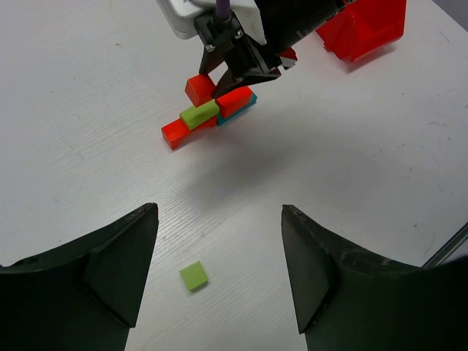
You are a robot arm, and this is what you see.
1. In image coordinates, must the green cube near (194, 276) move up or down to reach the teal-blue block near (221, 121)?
up
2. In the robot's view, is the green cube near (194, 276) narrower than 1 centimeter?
no
